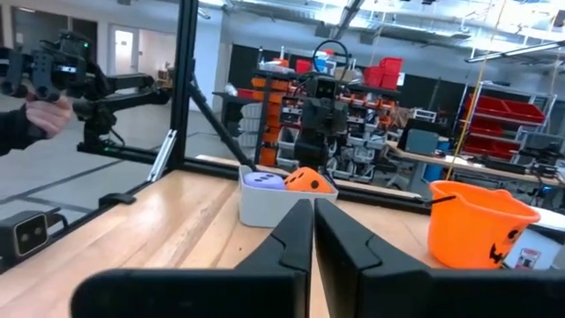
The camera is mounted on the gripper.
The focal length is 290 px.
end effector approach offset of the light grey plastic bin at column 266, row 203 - 37 cm.
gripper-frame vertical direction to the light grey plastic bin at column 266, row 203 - Down.
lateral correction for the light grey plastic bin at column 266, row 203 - Left.
